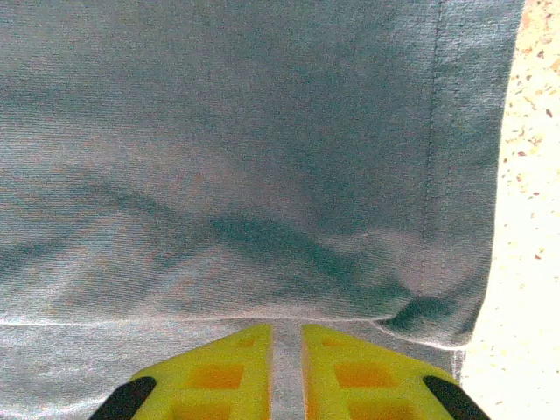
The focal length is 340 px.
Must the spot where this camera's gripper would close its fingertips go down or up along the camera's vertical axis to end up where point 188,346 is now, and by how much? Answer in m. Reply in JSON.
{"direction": "down", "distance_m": 0.021}

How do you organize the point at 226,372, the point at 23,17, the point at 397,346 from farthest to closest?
the point at 397,346 → the point at 23,17 → the point at 226,372

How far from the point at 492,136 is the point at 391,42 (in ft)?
0.139

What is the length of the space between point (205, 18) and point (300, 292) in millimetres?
92

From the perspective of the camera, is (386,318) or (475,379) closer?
(386,318)

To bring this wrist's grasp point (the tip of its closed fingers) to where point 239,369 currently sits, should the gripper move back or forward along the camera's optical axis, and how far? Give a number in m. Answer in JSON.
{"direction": "back", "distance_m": 0.024}

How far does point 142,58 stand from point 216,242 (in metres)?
0.064

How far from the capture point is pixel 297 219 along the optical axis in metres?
0.121

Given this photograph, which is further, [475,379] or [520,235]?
[475,379]

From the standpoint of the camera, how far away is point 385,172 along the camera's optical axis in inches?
4.58

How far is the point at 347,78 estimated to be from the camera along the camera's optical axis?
0.108m

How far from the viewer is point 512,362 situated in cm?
14.2

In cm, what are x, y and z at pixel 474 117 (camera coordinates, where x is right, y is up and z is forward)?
(6.0, 3.0, 10.6)

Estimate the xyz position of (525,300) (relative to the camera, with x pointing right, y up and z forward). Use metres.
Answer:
(0.095, -0.034, 0.132)

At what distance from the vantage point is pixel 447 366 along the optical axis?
0.467 ft

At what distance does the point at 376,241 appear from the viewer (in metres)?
0.120

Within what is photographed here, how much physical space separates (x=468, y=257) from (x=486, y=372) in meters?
0.067

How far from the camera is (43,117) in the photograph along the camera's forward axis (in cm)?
11.4

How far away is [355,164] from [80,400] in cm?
15.9

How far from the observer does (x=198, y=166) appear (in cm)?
11.8

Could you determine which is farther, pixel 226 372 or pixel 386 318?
pixel 386 318

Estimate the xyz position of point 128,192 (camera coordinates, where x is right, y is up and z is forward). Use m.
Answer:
(-0.054, 0.007, 0.121)

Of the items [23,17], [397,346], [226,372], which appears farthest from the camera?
[397,346]

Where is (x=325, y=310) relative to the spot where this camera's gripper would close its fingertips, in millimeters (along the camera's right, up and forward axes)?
(14, 2, 23)

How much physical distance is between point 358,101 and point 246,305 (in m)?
0.077

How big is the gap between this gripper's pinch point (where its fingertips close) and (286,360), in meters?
0.058

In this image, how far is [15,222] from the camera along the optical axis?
0.123m
